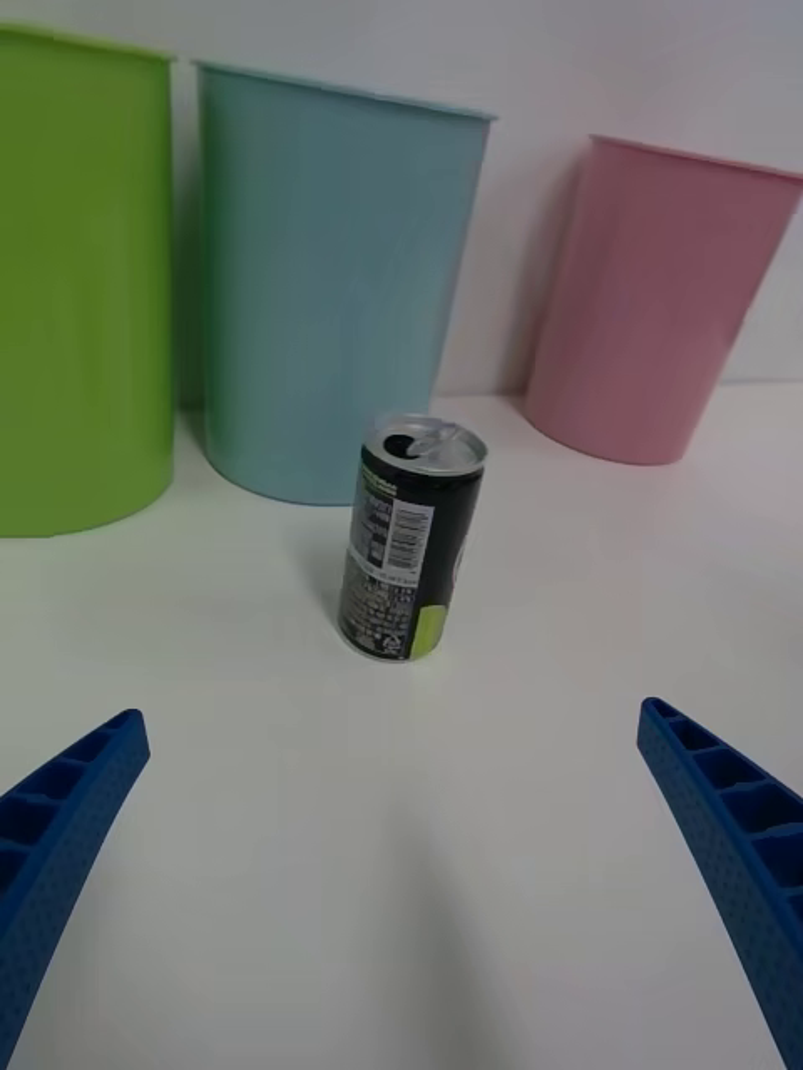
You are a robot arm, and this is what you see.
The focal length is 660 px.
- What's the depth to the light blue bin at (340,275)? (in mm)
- 336 mm
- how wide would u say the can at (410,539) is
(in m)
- 0.050 m
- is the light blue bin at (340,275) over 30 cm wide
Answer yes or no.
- no
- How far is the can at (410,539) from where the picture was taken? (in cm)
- 27.1 cm
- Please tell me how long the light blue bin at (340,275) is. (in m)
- 0.220 m
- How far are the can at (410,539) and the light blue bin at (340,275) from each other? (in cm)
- 15.4 cm
